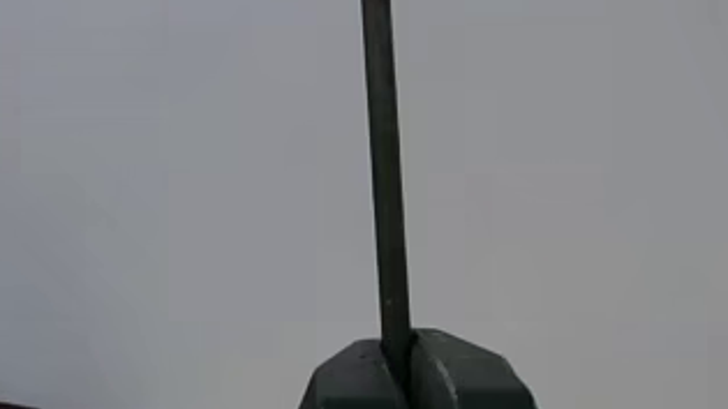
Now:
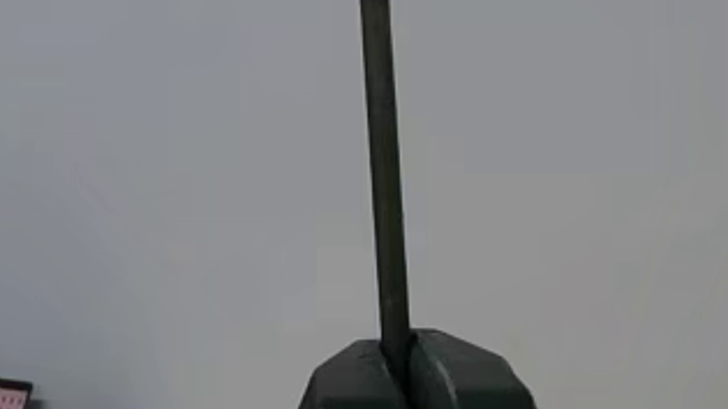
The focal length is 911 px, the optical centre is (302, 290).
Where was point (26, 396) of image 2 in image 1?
out of view
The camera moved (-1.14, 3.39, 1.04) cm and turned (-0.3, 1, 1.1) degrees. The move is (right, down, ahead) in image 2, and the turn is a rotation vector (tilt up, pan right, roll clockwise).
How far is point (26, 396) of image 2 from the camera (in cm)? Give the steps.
Match in image 1: out of view, so can't triangulate
Depth: about 104.1 cm
